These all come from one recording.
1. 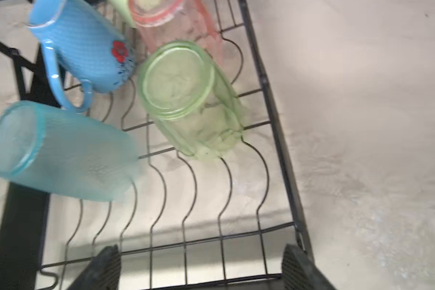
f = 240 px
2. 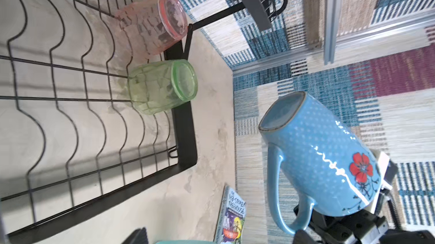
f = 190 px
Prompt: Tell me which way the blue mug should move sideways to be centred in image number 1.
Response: right

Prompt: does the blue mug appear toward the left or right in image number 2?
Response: right

